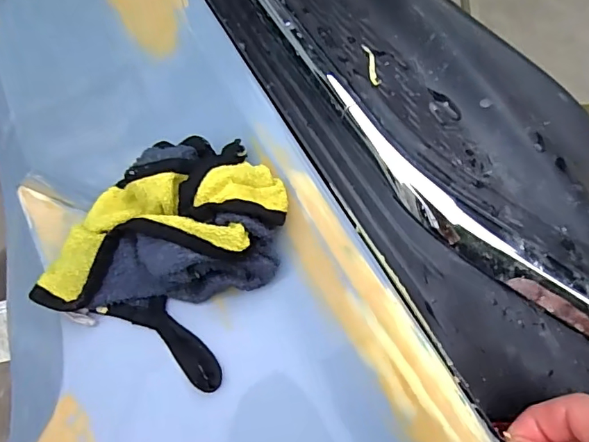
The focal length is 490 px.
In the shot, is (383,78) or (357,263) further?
(383,78)

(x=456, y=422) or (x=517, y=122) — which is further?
(x=517, y=122)

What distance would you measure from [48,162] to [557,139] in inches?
13.38

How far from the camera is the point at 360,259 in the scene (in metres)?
0.257

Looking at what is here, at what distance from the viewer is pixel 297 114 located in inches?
11.67

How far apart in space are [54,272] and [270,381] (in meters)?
0.127

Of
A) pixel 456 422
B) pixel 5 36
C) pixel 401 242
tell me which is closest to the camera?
pixel 456 422

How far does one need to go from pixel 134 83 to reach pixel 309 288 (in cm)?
19.0

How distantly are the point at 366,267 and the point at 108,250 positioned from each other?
0.445 feet

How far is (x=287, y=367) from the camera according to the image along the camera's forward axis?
0.258 metres

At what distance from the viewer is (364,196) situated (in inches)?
10.74

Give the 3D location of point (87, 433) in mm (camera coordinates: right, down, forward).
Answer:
(-106, 109, 251)

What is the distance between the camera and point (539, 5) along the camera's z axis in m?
1.916

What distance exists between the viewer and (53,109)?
35.8 cm

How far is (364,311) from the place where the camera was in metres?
0.251

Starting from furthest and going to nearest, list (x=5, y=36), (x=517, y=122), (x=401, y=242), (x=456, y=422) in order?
(x=5, y=36) → (x=517, y=122) → (x=401, y=242) → (x=456, y=422)

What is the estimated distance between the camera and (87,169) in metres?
0.328

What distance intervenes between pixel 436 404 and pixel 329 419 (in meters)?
0.054

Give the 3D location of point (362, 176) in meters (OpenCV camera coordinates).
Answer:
(0.039, -0.025, 0.275)

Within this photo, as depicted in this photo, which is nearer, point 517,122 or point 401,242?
point 401,242

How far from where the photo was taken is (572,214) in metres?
0.283

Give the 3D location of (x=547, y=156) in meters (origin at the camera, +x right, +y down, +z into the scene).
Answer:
(0.149, -0.038, 0.289)

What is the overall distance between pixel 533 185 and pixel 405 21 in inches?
5.32
